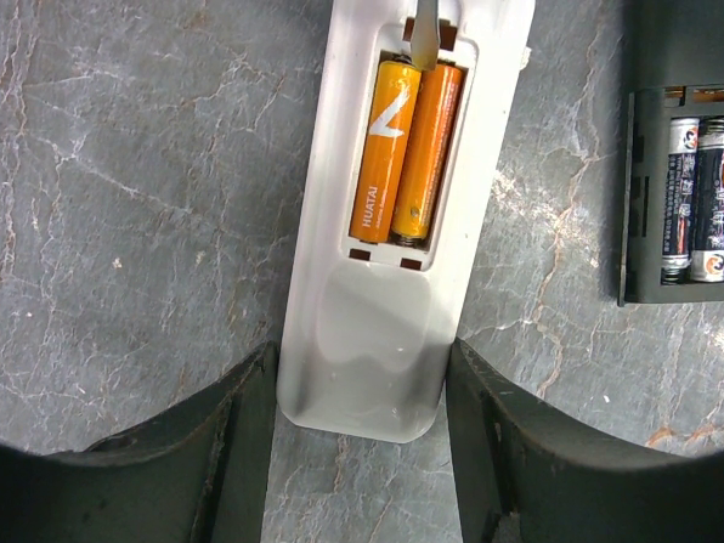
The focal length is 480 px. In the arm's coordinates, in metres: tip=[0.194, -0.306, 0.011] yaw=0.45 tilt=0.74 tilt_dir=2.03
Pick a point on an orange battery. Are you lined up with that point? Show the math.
Orange battery: pixel (396, 85)
Where the gripper would land if lowered straight down: (363, 354)
Offset right in the image ≈ 0.009 m
Offset up in the image ≈ 0.074 m
Image right, in the arm's axes = (cos(yaw), sin(yaw)) = (cos(0.45), sin(0.45)) = (0.900, 0.435)
Image up, in the arm's axes = (-sin(yaw), cos(yaw)) = (-0.435, 0.900)
Move = offset right × image right + offset up × image up = 0.009 × (0.900, 0.435) + 0.074 × (-0.435, 0.900) = (-0.024, 0.071) m
Target = tip + move = (0.194, -0.306) + (-0.024, 0.071) = (0.170, -0.235) m
Length of the move = √((-0.024)² + 0.071²) = 0.075 m
Lined up (within 0.02 m)? 0.075 ≥ 0.02, so no
